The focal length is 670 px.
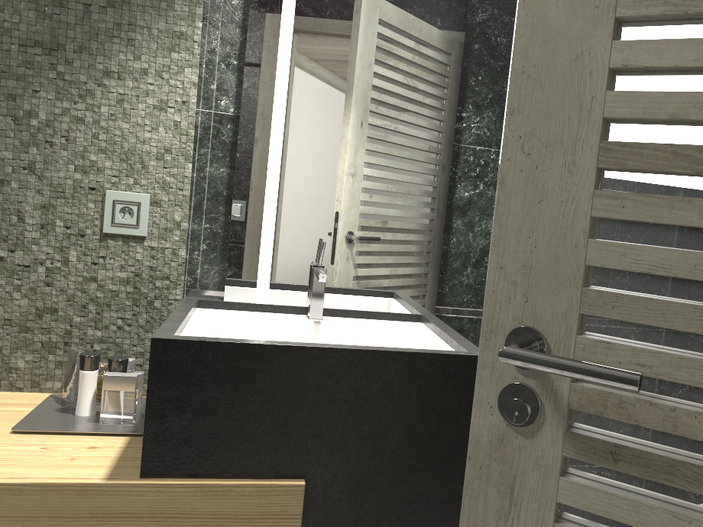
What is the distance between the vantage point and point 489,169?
7.35ft

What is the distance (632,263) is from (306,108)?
4.77ft

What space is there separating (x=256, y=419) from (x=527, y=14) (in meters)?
1.10

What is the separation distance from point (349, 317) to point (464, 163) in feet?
2.11

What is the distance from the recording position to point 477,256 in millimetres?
2264

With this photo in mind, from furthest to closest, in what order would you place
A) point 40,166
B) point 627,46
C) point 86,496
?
point 40,166 → point 86,496 → point 627,46

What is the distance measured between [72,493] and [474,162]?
1488 mm

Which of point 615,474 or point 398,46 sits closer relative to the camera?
point 615,474

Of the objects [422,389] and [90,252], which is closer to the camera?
[422,389]

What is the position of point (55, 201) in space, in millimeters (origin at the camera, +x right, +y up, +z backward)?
(-865, 185, -2094)

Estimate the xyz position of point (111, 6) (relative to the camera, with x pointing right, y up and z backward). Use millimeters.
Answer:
(-697, 757, -2056)

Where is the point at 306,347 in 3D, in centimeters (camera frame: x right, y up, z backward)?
(-10, -20, -160)

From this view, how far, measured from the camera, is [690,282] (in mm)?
803

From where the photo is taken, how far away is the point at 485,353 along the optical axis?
3.13 ft

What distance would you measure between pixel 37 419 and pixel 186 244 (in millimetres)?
626

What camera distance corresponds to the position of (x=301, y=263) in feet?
7.06

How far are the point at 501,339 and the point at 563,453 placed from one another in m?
0.18

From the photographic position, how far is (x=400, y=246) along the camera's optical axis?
2.18 meters

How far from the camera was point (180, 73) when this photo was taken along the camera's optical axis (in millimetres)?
2097

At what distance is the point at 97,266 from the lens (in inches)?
83.7

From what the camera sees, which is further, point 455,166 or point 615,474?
point 455,166

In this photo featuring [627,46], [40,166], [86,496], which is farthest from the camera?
[40,166]

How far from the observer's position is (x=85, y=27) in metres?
2.05
